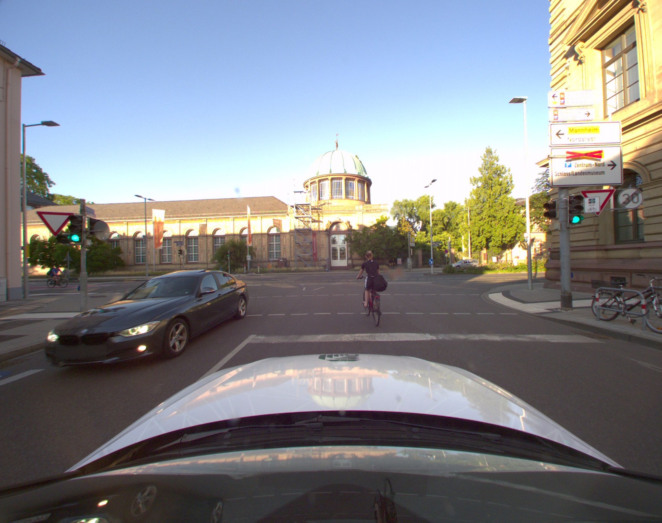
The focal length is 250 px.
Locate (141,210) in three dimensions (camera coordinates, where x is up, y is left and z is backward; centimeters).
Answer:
(942, 3748, -4769)

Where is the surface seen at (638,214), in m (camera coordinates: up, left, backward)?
(1.47, -9.87, -8.06)

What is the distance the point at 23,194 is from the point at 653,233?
25.4 m

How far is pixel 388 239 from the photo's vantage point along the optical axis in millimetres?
36113

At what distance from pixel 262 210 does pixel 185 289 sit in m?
39.4

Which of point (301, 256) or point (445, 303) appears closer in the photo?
point (445, 303)

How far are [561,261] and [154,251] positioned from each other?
53.2 meters

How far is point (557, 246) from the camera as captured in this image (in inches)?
431

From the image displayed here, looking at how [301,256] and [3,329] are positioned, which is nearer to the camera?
[3,329]

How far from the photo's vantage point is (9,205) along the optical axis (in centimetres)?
1143

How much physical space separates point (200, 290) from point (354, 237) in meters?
32.8

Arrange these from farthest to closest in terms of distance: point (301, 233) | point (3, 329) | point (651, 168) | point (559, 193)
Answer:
point (301, 233) > point (559, 193) > point (651, 168) > point (3, 329)

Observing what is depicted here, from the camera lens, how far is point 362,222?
4087 centimetres

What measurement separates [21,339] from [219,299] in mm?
4382

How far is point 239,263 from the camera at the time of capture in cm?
3848

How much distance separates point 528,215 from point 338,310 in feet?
32.7

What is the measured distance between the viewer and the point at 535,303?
8.41 metres

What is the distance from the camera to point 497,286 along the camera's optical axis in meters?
14.5

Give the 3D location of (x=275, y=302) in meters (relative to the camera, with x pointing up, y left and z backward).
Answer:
(-1.63, 2.35, -9.70)

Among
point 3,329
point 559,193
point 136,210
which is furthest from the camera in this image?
point 136,210

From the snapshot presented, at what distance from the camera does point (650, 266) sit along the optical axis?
24.7 feet

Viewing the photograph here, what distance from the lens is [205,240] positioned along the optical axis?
43.0m
